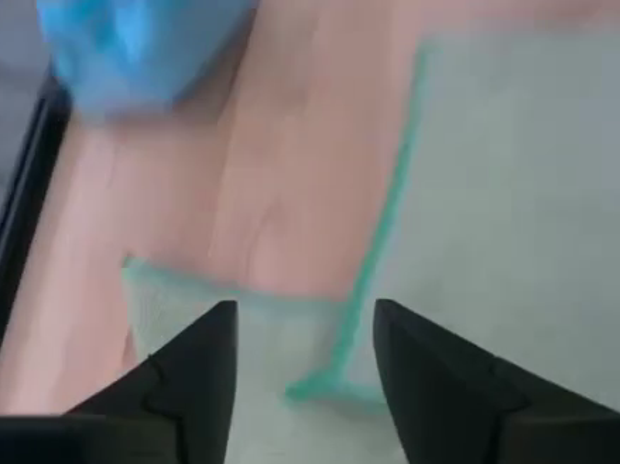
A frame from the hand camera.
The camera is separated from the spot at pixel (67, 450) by 33 mm.
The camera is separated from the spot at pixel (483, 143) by 226 mm.
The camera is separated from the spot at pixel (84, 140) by 337 mm.
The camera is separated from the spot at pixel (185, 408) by 59 mm.
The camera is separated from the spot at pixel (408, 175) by 235 mm.
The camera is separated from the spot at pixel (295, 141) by 266 mm.
